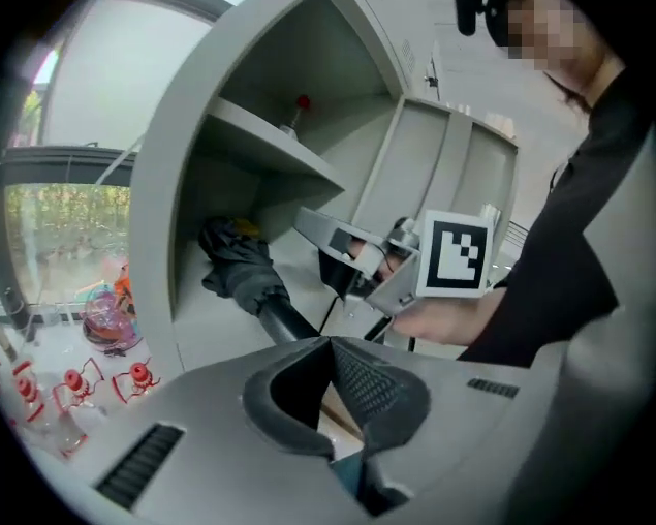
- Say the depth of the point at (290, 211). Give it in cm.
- Around 37.4 cm.
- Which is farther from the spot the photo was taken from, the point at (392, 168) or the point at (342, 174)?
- The point at (342, 174) is the farther one.
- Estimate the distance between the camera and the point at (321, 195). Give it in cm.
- The point at (321, 195) sits about 32.0 cm away.
